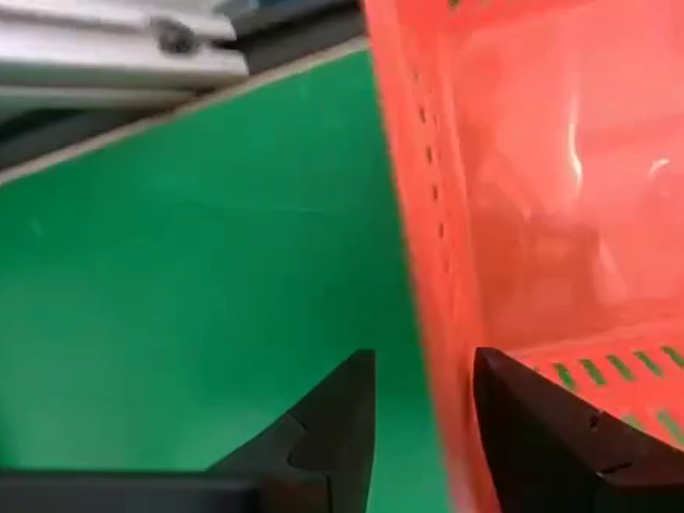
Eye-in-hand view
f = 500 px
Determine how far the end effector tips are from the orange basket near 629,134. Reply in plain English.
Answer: 9.2cm.
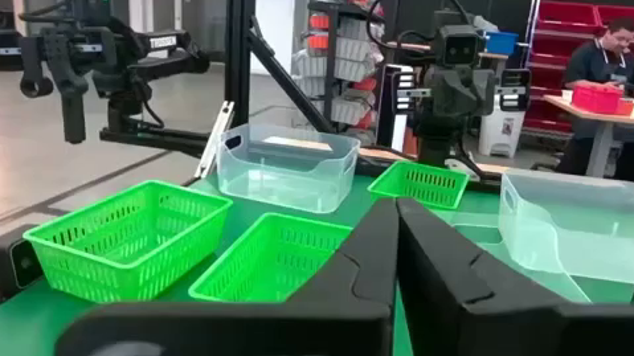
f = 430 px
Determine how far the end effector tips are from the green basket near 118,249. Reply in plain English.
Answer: 41.9cm.
